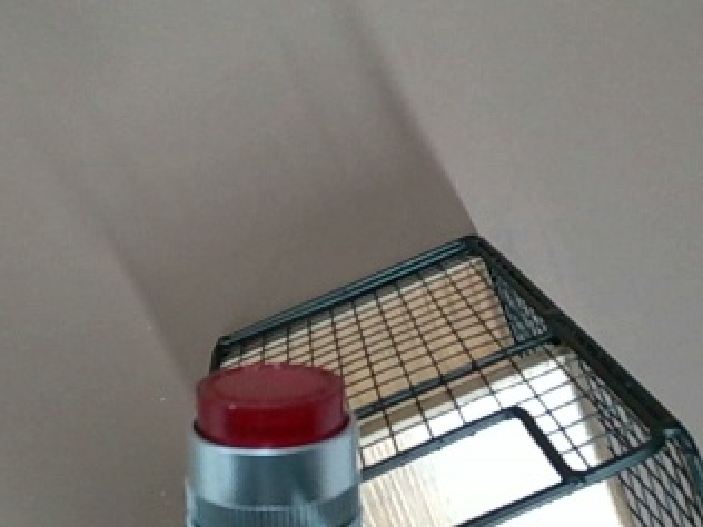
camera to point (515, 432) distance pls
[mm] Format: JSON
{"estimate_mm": 314}
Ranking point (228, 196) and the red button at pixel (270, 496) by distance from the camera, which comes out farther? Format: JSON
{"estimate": "point (228, 196)"}
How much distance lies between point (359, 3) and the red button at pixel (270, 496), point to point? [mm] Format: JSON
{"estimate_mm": 355}
